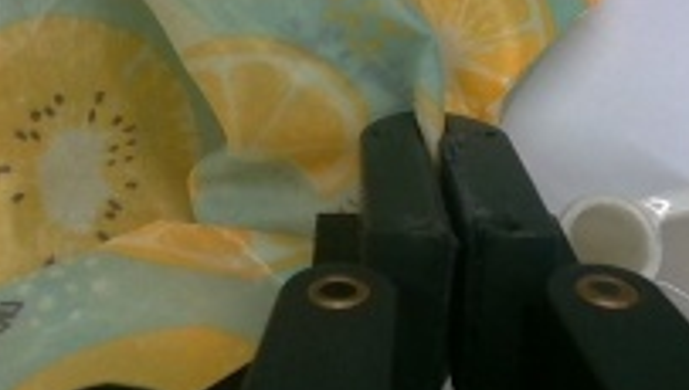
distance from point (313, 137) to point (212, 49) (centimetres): 1.6
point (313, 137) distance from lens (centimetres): 8.8
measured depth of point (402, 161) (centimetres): 8.2
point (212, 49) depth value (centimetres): 8.3
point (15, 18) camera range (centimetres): 9.0
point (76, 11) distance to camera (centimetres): 9.2
